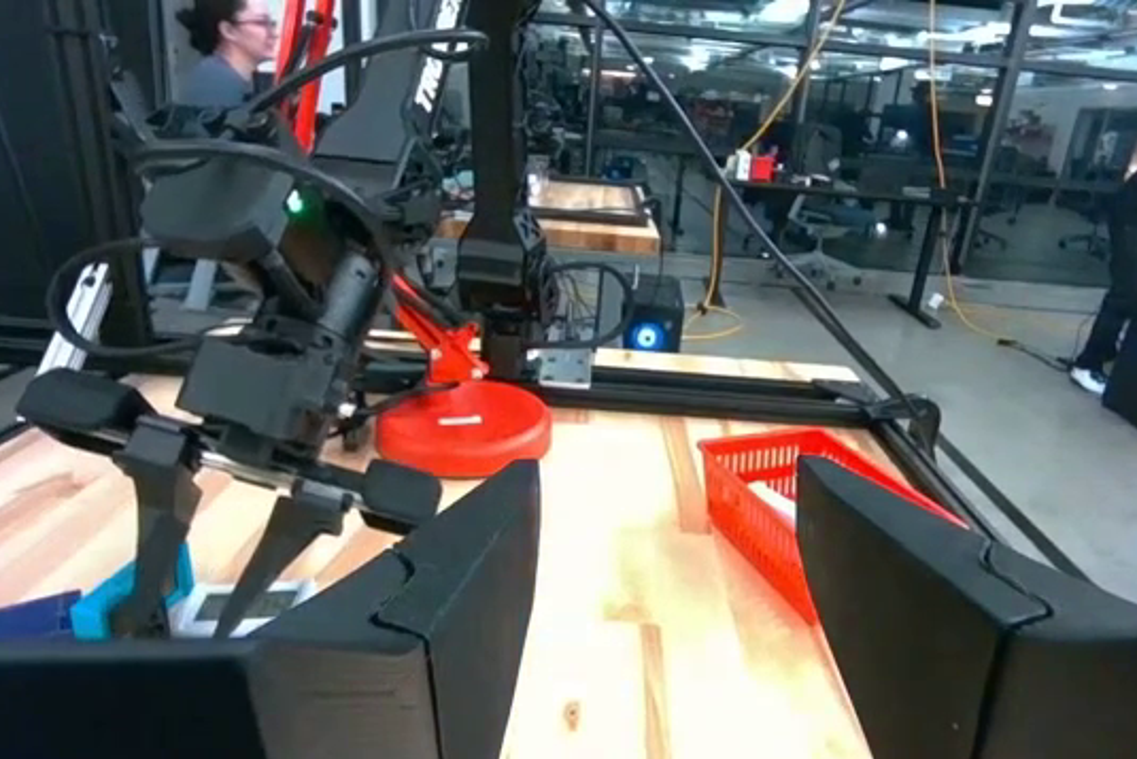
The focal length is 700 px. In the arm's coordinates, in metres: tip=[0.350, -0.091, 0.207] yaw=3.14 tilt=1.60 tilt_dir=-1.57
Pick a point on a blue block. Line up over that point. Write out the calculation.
Blue block: at (113, 592)
Where the gripper would land: below the image
Gap right in the image ≈ -0.244 m
Gap up in the image ≈ 0.188 m
Image right, in the arm's axes = (cos(yaw), sin(yaw)) = (cos(3.14), sin(3.14)) = (-1.000, 0.002)
Image up, in the arm's axes = (-sin(yaw), cos(yaw)) = (-0.002, -1.000)
Move = gap right × image right + gap up × image up = -0.244 × (-1.000, 0.002) + 0.188 × (-0.002, -1.000) = (0.244, -0.188) m
Target = tip + move = (0.350, -0.091) + (0.244, -0.188) = (0.594, -0.279) m
Length of the move = √(0.244² + (-0.188)²) = 0.308 m
Lined up already (within 0.02 m)? 0.308 ≥ 0.02, so no
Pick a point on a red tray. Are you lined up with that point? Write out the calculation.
Red tray: at (755, 458)
Where the gripper would land: below the image
Gap right in the image ≈ 0.106 m
Gap up in the image ≈ 0.374 m
Image right, in the arm's axes = (cos(yaw), sin(yaw)) = (cos(3.14), sin(3.14)) = (-1.000, 0.002)
Image up, in the arm's axes = (-sin(yaw), cos(yaw)) = (-0.002, -1.000)
Move = gap right × image right + gap up × image up = 0.106 × (-1.000, 0.002) + 0.374 × (-0.002, -1.000) = (-0.107, -0.374) m
Target = tip + move = (0.350, -0.091) + (-0.107, -0.374) = (0.243, -0.465) m
Length of the move = √((-0.107)² + (-0.374)²) = 0.389 m
Lined up (within 0.02 m)? 0.389 ≥ 0.02, so no
